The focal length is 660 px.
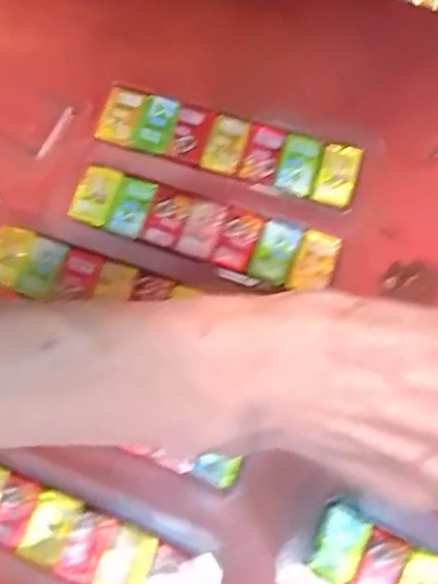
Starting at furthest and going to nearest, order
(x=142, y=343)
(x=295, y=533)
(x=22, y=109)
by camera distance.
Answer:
(x=22, y=109)
(x=295, y=533)
(x=142, y=343)

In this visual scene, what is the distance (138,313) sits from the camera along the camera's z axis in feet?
0.704

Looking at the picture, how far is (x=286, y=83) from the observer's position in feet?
0.950

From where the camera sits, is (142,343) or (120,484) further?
(120,484)

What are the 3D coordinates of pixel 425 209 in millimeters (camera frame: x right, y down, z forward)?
(91, -37, 282)

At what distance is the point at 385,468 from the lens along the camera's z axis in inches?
8.52

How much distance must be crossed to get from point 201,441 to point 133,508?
0.276 feet

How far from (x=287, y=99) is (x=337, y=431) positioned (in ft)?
0.495

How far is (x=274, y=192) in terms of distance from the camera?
28.6 cm

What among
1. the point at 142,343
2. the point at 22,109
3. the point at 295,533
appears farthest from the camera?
the point at 22,109

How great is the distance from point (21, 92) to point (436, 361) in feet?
0.751

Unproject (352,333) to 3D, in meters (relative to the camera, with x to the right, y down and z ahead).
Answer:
(0.043, 0.012, 0.213)

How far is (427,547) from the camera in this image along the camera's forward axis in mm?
265

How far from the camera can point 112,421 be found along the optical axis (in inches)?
8.50

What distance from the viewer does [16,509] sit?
0.956 ft

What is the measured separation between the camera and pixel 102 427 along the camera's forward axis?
8.53 inches

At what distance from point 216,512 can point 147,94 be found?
0.182 metres

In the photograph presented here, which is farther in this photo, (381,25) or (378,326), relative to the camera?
(381,25)

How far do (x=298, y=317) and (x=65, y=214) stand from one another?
5.18 inches

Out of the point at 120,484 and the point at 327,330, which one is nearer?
the point at 327,330

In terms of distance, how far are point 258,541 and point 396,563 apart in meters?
0.054

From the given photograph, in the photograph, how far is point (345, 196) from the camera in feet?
0.922

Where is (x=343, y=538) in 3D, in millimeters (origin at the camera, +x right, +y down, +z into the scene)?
(50, 94, 273)
